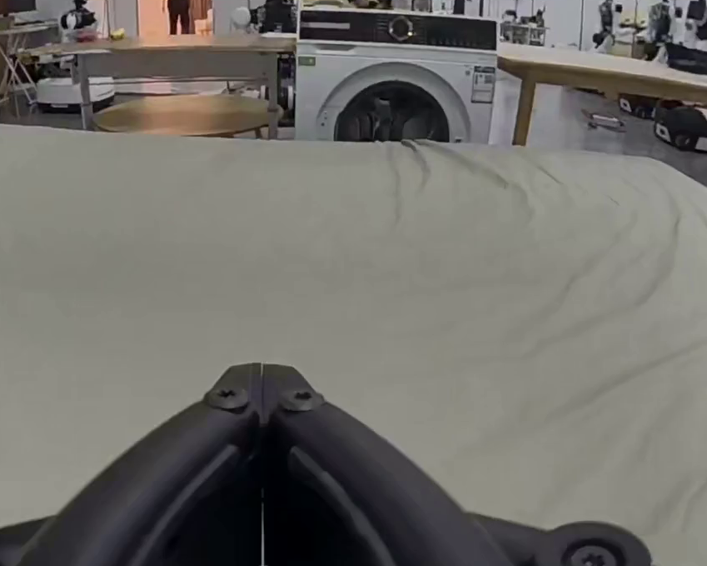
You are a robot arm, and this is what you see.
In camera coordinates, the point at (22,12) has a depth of 379 centimeters.
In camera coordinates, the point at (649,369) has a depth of 39 centimeters.
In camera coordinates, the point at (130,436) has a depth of 30 centimeters.
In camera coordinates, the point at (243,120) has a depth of 162 centimeters.
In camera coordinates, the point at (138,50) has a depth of 128 centimeters.
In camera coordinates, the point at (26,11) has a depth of 384 centimeters.
